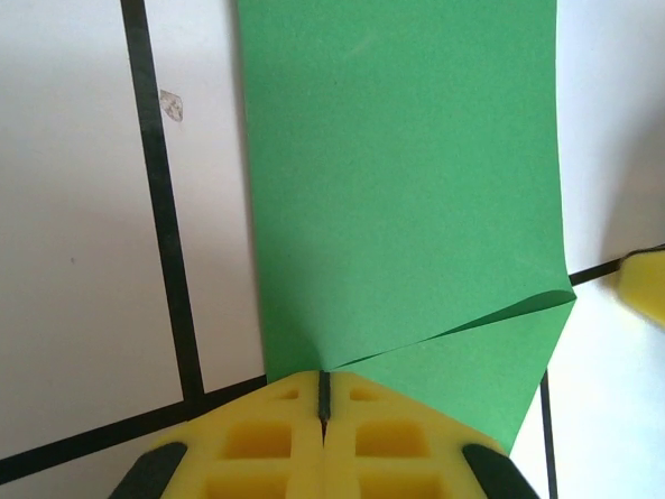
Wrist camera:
**To center the green paper sheet near (398, 79) on the gripper's axis, what sideways and vertical motion is required in cm?**
Pointing the fingers straight at the green paper sheet near (398, 79) calls for a shift of 1.7 cm to the right and 5.8 cm up.

**Question for the scene: gripper goes 10 cm ahead in its facing direction — is the green paper sheet near (398, 79) still beyond it?**
No

